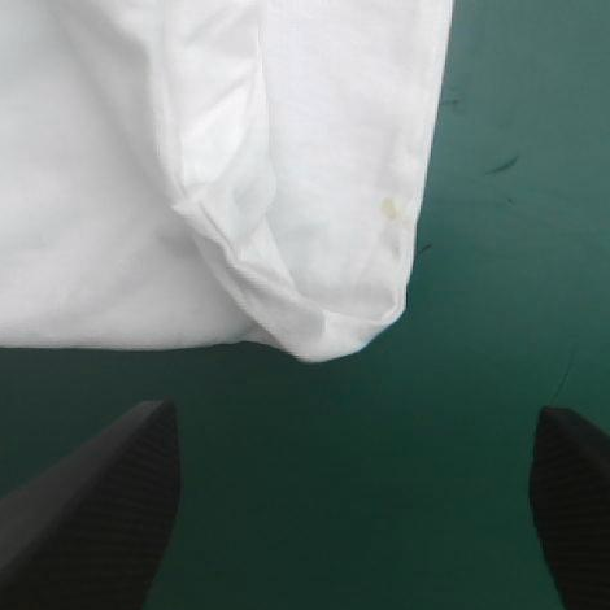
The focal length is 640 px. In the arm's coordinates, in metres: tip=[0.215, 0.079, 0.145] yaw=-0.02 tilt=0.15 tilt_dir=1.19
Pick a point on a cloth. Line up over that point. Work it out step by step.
Cloth: pixel (118, 171)
Going straight down, the gripper lands at: (342, 342)
Error right in the image: about -0.061 m
Error up in the image: about 0.048 m
Image right, in the arm's axes = (cos(yaw), sin(yaw)) = (cos(-0.02), sin(-0.02)) = (1.000, -0.020)
Image up, in the arm's axes = (-sin(yaw), cos(yaw)) = (0.020, 1.000)
Move = error right * image right + error up * image up = -0.061 * (1.000, -0.020) + 0.048 * (0.020, 1.000) = (-0.060, 0.049) m
New position = tip + move = (0.215, 0.079) + (-0.060, 0.049) = (0.155, 0.128) m
Length of the move = sqrt((-0.060)^2 + 0.049^2) = 0.077 m
Lined up before the move (within 0.02 m)? 0.077 >= 0.02, so no
